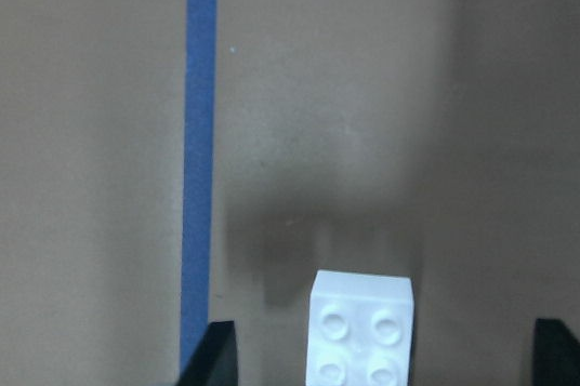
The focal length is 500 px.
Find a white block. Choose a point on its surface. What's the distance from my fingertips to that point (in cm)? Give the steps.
Where the fingertips would meet: pixel (388, 326), depth ≈ 16.0 cm
White block: pixel (361, 313), depth ≈ 15.6 cm
Ahead = object depth - fingertip depth = 15.6 - 16.0 = -0.4 cm
Right of the fingertips ≈ -0.8 cm
Down from the fingertips ≈ -0.6 cm
Distance = sqrt(ahead^2 + right^2 + down^2) = sqrt((-0.4)^2 + (-0.8)^2 + (-0.6)^2) = 1.1 cm
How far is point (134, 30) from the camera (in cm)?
16.7
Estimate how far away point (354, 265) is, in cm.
17.4
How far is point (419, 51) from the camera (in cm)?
16.2
